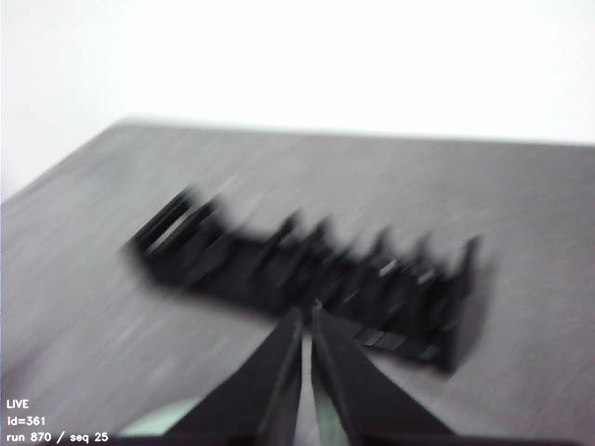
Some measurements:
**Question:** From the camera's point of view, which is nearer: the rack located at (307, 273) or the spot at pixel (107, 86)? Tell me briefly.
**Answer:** Going with the rack located at (307, 273).

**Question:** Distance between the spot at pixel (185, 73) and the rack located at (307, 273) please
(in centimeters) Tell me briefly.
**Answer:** About 60.2 centimetres apart.

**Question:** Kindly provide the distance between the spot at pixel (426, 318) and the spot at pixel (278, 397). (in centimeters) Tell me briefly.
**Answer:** approx 38.7 centimetres

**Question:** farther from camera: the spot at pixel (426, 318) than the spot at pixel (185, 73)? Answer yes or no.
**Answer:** no

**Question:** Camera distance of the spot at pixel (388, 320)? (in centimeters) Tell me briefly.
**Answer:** Roughly 44.6 centimetres.

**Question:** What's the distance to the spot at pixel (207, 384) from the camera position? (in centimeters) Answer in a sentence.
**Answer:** It's roughly 44.8 centimetres from the lens.

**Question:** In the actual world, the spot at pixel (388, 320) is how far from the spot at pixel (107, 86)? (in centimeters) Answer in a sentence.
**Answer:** My estimate is 91.1 centimetres.

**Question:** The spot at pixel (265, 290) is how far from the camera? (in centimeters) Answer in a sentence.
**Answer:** It's roughly 49.0 centimetres from the lens.

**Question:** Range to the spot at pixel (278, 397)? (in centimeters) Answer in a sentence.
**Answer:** Its depth is about 8.0 centimetres.

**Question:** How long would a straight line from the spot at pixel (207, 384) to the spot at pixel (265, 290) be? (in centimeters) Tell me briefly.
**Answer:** Somewhere around 11.7 centimetres.

